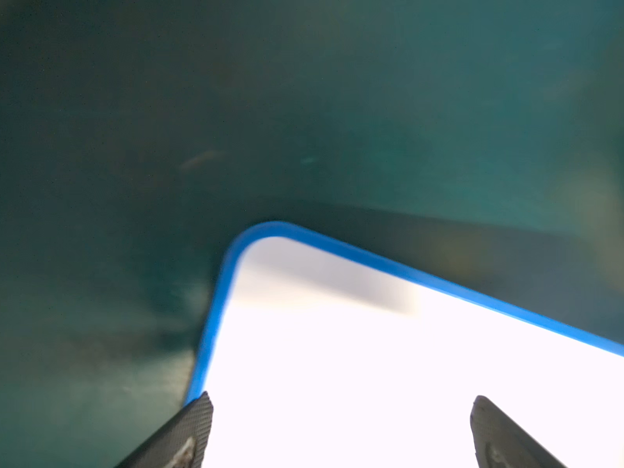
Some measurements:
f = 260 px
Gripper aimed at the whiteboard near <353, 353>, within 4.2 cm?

Yes

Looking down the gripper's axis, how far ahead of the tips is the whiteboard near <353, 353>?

37 mm

